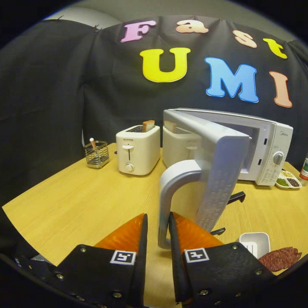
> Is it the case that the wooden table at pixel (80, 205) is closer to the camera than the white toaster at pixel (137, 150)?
yes
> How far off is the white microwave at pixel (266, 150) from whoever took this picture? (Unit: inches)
12.8 in
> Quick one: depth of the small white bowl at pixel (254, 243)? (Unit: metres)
0.162 m
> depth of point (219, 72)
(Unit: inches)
23.6 in
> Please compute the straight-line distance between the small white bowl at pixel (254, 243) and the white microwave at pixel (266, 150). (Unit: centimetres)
30.5 cm
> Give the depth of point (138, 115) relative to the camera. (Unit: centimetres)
83.0 cm
